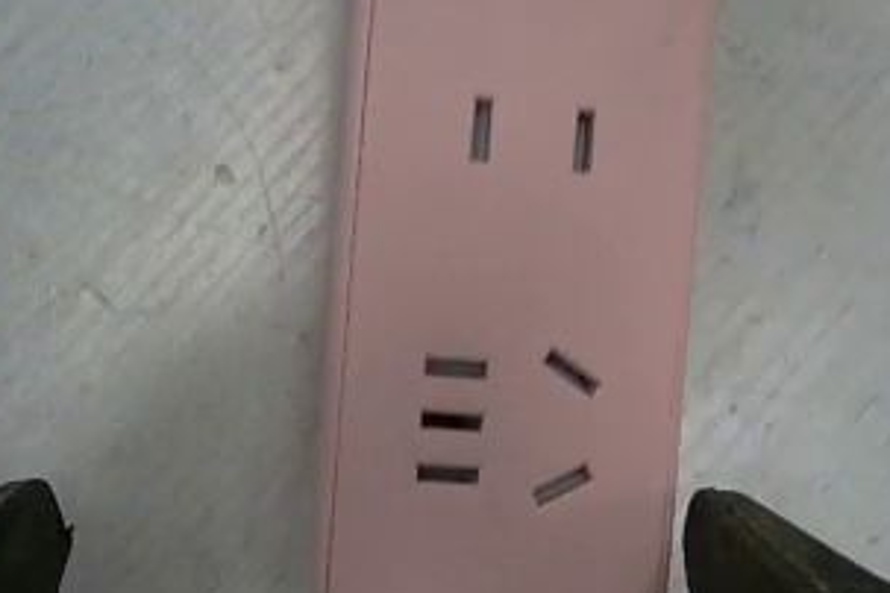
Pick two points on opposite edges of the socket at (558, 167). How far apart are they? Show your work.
True span ≈ 4.4 cm
Edge pixels: (346, 149), (697, 180)
Apparent span = sqrt((697 - 346)^2 + (180 - 149)^2) = 352 px
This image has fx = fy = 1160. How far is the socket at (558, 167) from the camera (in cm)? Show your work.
Depth = focal length * true span / apparent span = 1160 * 4.4 / 352 = 14.5 cm
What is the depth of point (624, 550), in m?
0.143
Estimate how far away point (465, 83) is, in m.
0.139
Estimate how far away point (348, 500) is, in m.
0.138
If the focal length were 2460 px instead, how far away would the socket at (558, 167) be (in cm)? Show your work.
Depth = focal length * true span / apparent span = 2460 * 4.4 / 352 = 30.8 cm
